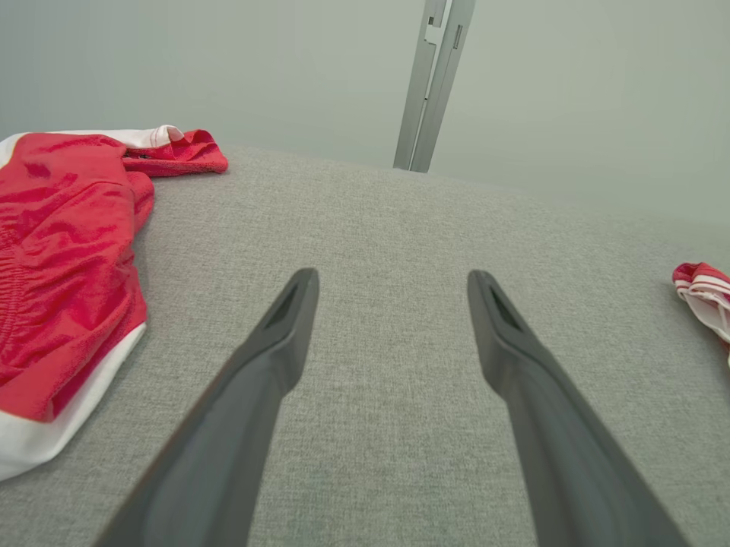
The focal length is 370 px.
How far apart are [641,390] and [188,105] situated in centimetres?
76.4

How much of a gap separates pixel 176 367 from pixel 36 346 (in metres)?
0.057

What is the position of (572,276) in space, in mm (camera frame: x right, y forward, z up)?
(168, 289, -2)

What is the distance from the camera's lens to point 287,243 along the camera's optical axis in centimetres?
26.9

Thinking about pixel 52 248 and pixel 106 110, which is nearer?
pixel 52 248

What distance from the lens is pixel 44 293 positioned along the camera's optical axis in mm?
174

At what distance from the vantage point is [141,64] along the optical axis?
623 mm

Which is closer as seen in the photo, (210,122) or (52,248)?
(52,248)

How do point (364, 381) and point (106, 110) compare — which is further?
point (106, 110)

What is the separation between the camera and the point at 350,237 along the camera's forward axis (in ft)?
0.934

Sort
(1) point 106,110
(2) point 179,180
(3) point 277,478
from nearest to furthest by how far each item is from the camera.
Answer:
(3) point 277,478
(2) point 179,180
(1) point 106,110

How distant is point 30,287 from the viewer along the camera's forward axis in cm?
17.2

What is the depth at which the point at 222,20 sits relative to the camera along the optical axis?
579 mm

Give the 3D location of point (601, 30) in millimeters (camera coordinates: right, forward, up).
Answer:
(393, 569, 406)

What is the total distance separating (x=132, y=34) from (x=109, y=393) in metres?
0.670

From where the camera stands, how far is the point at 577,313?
0.255 metres

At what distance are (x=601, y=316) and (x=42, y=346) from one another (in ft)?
1.053

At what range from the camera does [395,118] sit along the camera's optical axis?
67.6 cm

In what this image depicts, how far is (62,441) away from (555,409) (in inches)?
7.16

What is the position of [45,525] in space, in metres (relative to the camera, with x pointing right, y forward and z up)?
(-0.117, 0.136, -0.093)

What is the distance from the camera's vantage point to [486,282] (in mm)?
97

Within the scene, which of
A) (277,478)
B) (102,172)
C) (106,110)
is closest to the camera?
(277,478)

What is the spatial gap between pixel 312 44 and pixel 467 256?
51.1cm
